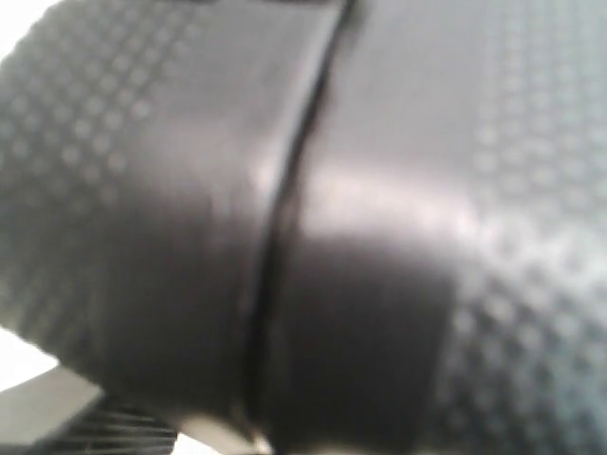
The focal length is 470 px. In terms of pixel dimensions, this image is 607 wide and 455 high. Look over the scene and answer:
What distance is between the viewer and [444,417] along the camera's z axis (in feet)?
0.16

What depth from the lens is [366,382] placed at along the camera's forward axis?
49 millimetres

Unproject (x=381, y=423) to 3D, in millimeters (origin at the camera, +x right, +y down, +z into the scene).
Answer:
(8, 22, 49)

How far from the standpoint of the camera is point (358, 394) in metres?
0.05

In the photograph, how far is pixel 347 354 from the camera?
0.161 feet

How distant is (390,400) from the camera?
4.9cm

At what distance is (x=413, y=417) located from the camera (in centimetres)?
4.9

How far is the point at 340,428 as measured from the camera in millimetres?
48

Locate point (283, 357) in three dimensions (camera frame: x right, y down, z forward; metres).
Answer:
(-0.002, 0.016, 0.051)

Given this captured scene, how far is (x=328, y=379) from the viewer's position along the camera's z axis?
0.05 metres

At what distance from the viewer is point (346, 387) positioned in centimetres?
4.8
